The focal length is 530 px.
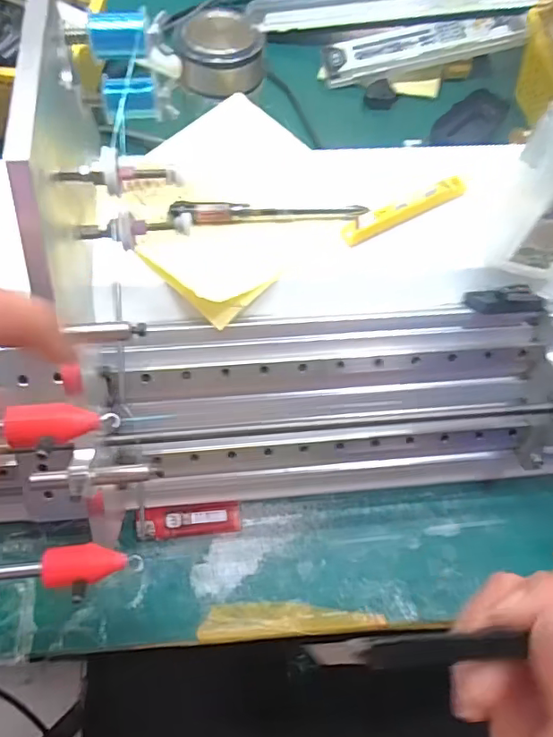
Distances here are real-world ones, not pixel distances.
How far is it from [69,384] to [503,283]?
28.2 centimetres

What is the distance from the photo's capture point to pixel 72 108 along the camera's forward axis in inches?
12.24

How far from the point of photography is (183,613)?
38.2 cm

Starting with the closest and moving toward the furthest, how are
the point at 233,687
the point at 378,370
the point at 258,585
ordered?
the point at 378,370, the point at 258,585, the point at 233,687

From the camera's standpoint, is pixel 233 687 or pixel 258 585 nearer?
pixel 258 585

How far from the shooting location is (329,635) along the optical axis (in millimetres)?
396

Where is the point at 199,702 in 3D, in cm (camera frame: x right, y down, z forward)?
(-6.4, 27.4, 43.9)

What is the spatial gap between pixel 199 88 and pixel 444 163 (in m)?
0.202

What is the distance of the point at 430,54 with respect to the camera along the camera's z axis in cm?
64.4

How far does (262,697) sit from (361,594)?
14.4 centimetres

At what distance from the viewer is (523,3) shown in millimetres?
626

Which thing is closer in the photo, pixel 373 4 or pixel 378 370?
pixel 378 370

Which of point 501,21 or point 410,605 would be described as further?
point 501,21

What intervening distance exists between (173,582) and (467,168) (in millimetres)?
368

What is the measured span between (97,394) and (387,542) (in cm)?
24.0

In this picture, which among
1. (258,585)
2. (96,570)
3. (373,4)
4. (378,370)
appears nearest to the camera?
(96,570)

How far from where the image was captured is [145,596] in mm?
386

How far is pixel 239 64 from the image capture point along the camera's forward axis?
40.8 centimetres

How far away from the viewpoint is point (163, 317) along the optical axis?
351 millimetres

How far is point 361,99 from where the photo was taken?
2.141 ft

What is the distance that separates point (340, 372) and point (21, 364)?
0.196 metres

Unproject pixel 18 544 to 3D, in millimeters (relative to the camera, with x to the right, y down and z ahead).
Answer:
(-192, 130, 397)

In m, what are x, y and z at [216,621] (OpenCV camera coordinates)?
(-0.042, 0.180, 0.380)
